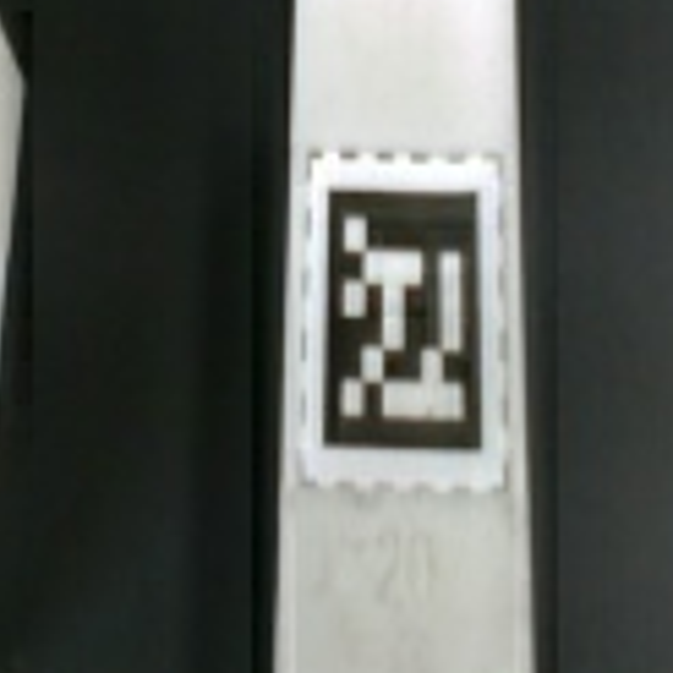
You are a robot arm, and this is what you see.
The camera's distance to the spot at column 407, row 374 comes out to 4.3 inches.
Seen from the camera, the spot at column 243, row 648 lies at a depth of 5.2 inches.
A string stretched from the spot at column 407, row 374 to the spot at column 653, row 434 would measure 2.0 inches.
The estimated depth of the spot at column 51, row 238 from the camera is 5.8 inches.
